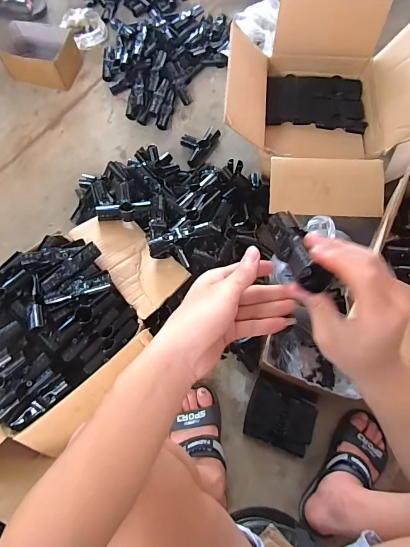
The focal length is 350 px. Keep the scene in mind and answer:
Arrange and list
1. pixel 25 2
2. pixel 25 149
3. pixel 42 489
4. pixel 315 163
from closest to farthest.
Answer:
pixel 42 489, pixel 315 163, pixel 25 149, pixel 25 2

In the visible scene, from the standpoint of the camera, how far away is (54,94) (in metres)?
1.063

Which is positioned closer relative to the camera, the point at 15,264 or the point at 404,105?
the point at 15,264

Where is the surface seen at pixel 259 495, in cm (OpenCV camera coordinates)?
(11.1, 45.4, 71.0)

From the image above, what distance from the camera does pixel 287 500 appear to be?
70.3 cm

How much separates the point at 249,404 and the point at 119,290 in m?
0.368

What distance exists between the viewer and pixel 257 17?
1.099 meters

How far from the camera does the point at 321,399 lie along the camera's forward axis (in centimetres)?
73.6

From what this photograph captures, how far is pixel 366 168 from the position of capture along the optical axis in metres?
0.795

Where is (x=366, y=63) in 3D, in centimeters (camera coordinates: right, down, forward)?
(44.3, -57.5, 95.3)

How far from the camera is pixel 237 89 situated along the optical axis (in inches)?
32.19

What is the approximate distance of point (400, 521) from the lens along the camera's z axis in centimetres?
53.4

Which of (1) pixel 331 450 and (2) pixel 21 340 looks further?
(1) pixel 331 450

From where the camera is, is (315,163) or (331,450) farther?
(315,163)

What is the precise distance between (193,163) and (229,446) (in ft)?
2.340

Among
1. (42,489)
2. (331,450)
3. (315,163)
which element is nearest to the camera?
(42,489)

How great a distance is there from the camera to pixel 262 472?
72.6 cm

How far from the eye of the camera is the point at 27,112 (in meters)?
1.041

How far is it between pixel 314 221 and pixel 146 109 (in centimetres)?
59.5

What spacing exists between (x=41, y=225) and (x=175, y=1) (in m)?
0.931

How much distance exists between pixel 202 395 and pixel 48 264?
1.393ft

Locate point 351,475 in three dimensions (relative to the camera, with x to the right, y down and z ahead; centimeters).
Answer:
(27.4, 37.7, 64.8)

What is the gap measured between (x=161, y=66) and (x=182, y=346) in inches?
40.47
